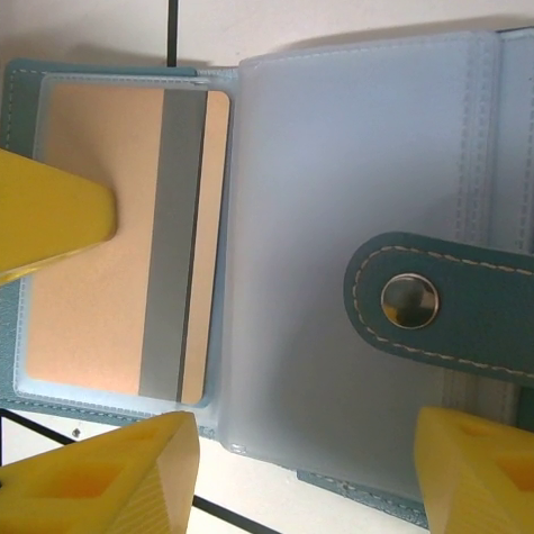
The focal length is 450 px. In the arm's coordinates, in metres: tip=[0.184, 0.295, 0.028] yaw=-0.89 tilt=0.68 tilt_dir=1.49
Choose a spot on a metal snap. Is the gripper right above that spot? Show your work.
Metal snap: at (408, 297)
Where the gripper would land: (319, 424)
Error right in the picture ≈ 0.024 m
Error up in the picture ≈ 0.030 m
Picture right, in the arm's axes = (cos(yaw), sin(yaw)) = (cos(-0.89), sin(-0.89)) = (0.629, -0.777)
Picture up, in the arm's axes = (-sin(yaw), cos(yaw)) = (0.777, 0.629)
Move = error right × picture right + error up × picture up = 0.024 × (0.629, -0.777) + 0.030 × (0.777, 0.629) = (0.038, 0.000) m
Goal = tip + move = (0.184, 0.295) + (0.038, 0.000) = (0.222, 0.295) m
Distance to move = √(0.038² + 0.000²) = 0.038 m
Lined up (within 0.02 m)? 0.038 ≥ 0.02, so no
